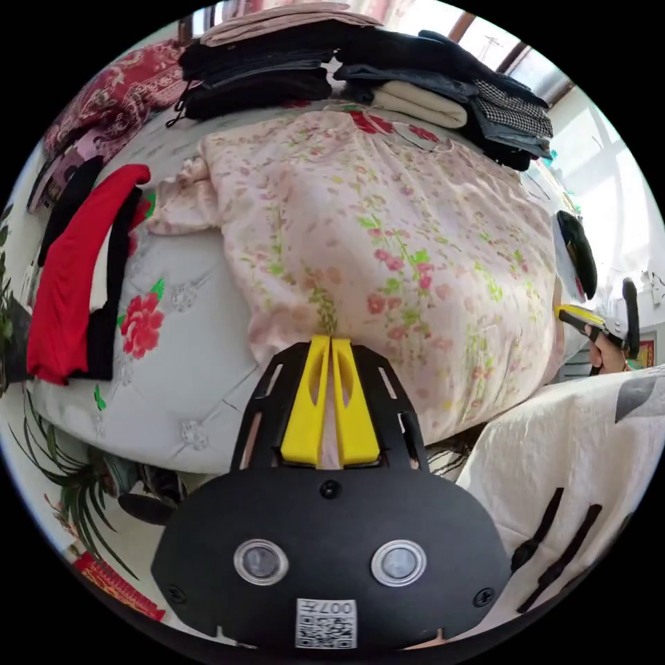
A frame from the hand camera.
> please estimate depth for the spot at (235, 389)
15.5 cm
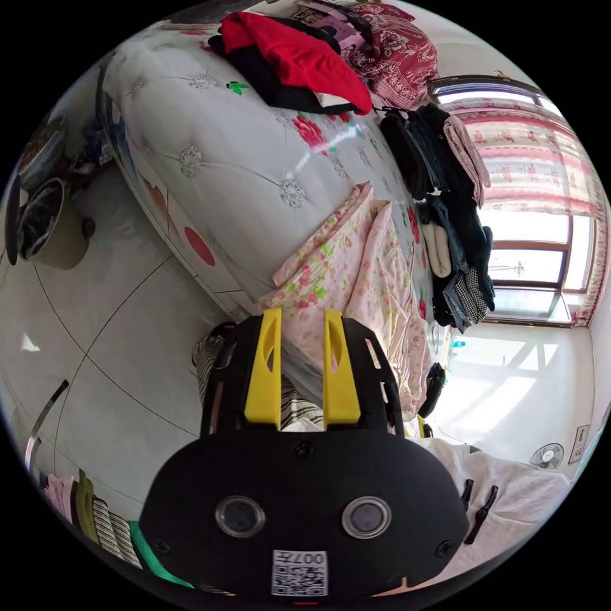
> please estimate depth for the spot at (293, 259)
17.1 cm
